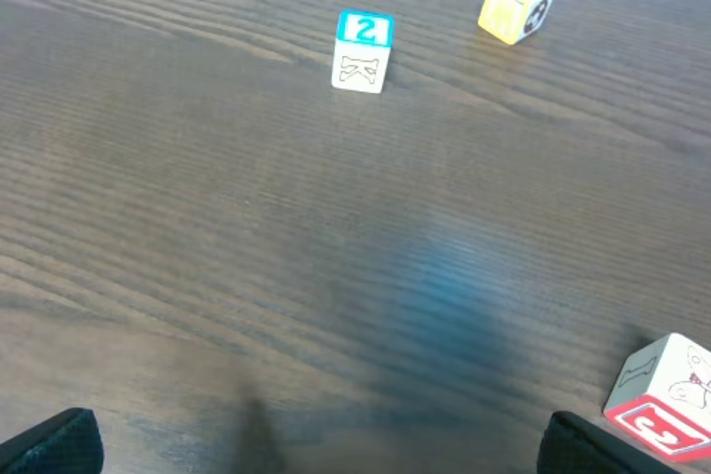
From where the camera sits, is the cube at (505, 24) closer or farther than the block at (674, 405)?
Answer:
farther
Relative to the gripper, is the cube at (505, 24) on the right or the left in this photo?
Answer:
right
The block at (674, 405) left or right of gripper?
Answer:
right
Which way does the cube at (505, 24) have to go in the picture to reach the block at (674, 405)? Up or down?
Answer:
down
